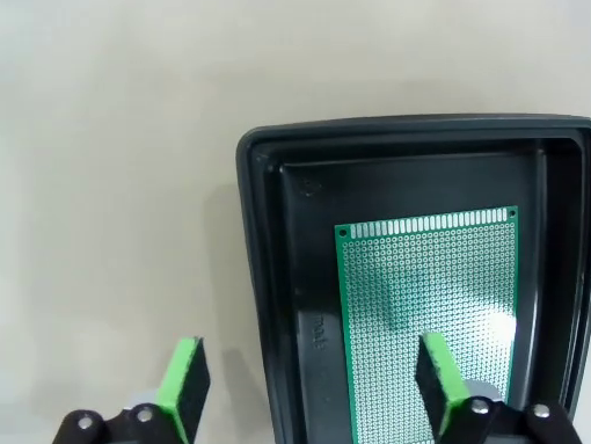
From where the picture was taken, the spot at (x=82, y=249) is about 7 in away.
Taking depth into account, the spot at (x=394, y=128) and the spot at (x=82, y=249) are 5 in apart.
Measured point to point, the spot at (x=61, y=213) and the spot at (x=484, y=198) are 7 in apart.
From the lens, the spot at (x=581, y=173) is about 5 in away.
The Euclidean distance from the spot at (x=581, y=173) to the spot at (x=228, y=292) measures 6 in.
Relative to the camera, the spot at (x=394, y=128) sits at a depth of 5 in.
